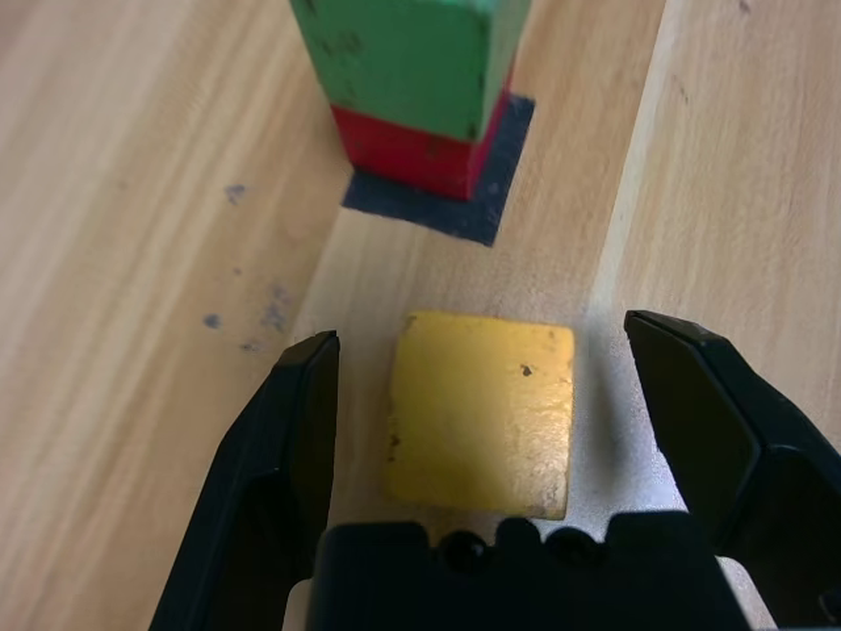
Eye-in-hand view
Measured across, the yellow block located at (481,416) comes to 3.7 centimeters.
